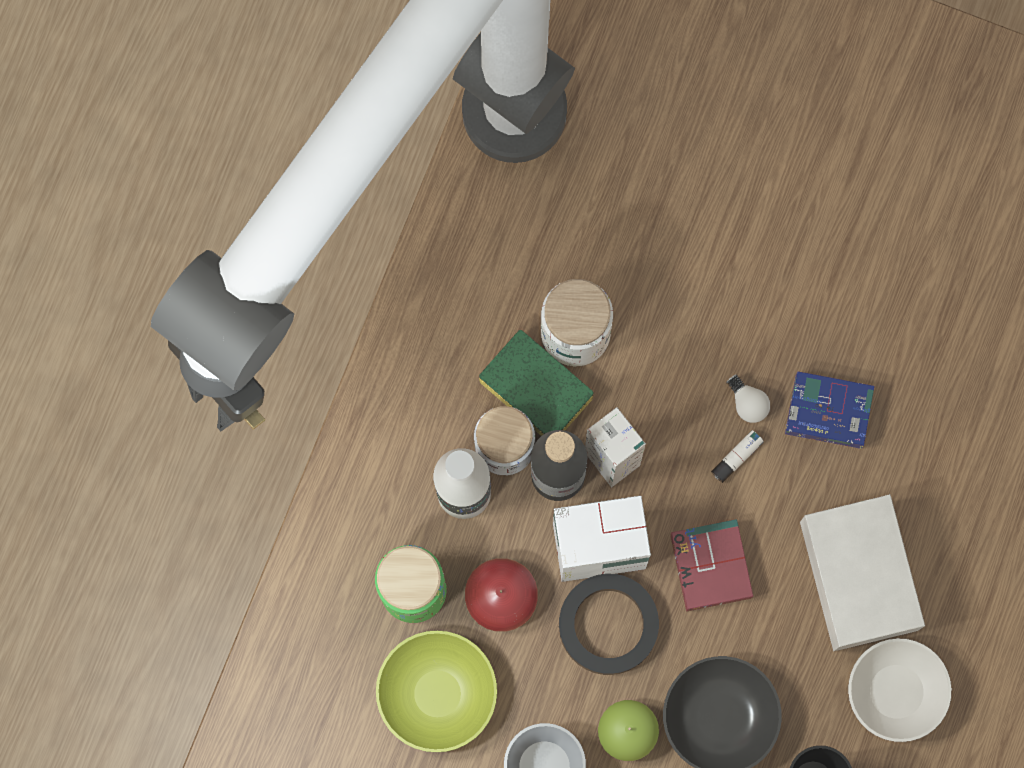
Question: From this vantage point, how far off is the jar at [576, 322], in m? Tell me briefly.
Answer: Depth: 3.48m.

Question: Say the depth of the battery at [737, 456]. [m] Tell me briefly.
Answer: Roughly 3.58m.

Question: Distance of the bowl at [722, 714] from the lens, in m? Tell me briefly.
Answer: Around 3.55m.

Question: Kindly provide the distance between the box at [601, 538] and the jar at [576, 322]. [m] Tell me briefly.
Answer: 0.24m or so.

Question: how far between the bowl at [722, 714] and the spot at [539, 387]
[m] Tell me briefly.
Answer: Estimated: 0.41m.

Question: From where this photo was taken, how far away is the box at [601, 538], in m? Tell me briefly.
Answer: Its depth is about 3.43m.

Question: Is it more than 6m from the camera to the spot at [267, 520]? Return a boolean.
Answer: false

Question: In this picture, how far from the camera is the spot at [451, 678], in m? Tell me briefly.
Answer: 3.55m or so.

